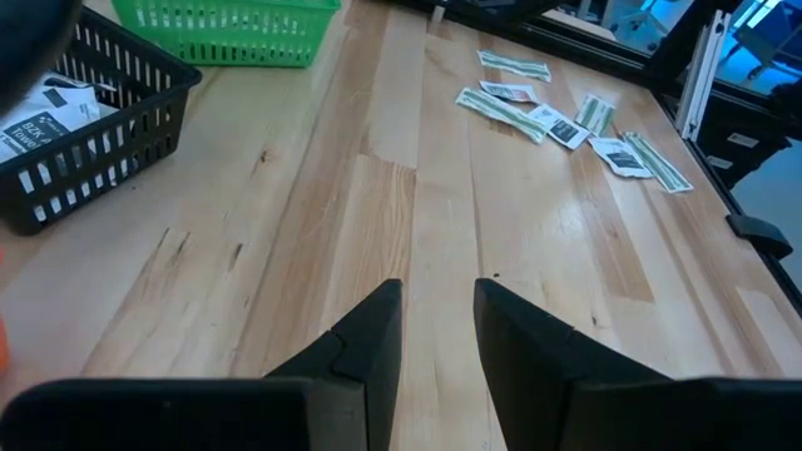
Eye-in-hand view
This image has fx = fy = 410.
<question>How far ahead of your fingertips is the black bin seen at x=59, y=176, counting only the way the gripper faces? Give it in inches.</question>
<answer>2.9 in.</answer>
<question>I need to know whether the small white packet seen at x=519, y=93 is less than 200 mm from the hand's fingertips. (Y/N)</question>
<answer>N.</answer>
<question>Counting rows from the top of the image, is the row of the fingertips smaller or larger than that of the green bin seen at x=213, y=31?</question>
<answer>Larger.</answer>
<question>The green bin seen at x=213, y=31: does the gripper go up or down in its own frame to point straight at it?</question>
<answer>Up.</answer>
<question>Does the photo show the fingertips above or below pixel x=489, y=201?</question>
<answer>Below.</answer>
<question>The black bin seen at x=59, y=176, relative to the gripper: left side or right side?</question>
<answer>Left.</answer>
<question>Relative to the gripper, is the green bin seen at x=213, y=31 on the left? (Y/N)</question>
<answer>Y.</answer>
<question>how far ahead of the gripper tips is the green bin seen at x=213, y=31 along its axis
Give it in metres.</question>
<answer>0.219 m.</answer>
